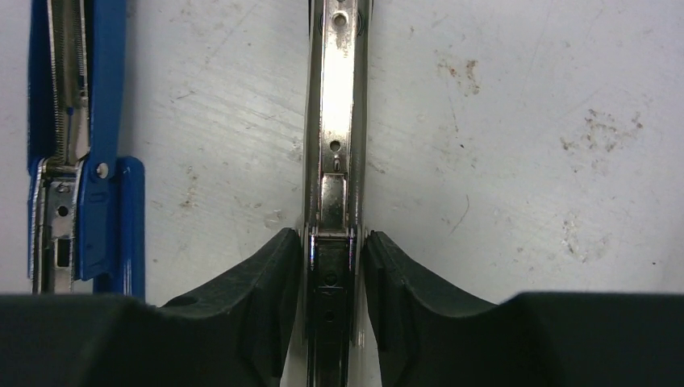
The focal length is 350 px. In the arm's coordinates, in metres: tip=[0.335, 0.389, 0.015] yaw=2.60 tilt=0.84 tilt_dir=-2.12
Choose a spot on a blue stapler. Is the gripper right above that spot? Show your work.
Blue stapler: pixel (86, 195)
Where the gripper would land: (332, 235)
Offset right in the image ≈ -0.092 m
Offset up in the image ≈ 0.017 m
Image right, in the arm's axes = (cos(yaw), sin(yaw)) = (cos(2.60), sin(2.60)) = (-0.857, 0.516)
Image up, in the arm's axes = (-sin(yaw), cos(yaw)) = (-0.516, -0.857)
Move = offset right × image right + offset up × image up = -0.092 × (-0.857, 0.516) + 0.017 × (-0.516, -0.857) = (0.070, -0.062) m
Goal = tip + move = (0.335, 0.389) + (0.070, -0.062) = (0.405, 0.327) m
Distance to move = √(0.070² + (-0.062)²) = 0.094 m
Lined up (within 0.02 m)? 0.094 ≥ 0.02, so no
